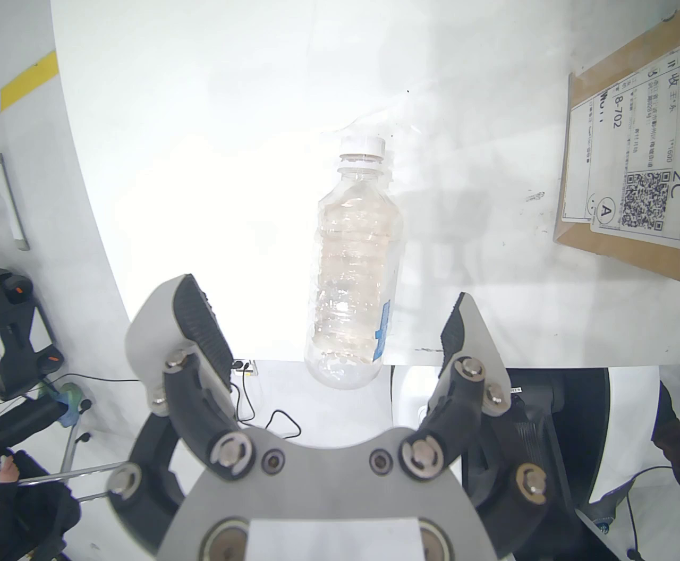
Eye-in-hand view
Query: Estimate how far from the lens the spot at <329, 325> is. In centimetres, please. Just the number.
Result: 19.5
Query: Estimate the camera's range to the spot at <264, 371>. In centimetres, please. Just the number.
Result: 108.0
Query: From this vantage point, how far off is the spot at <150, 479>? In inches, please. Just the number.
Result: 2.5
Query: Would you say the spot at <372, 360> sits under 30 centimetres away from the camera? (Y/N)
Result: Y
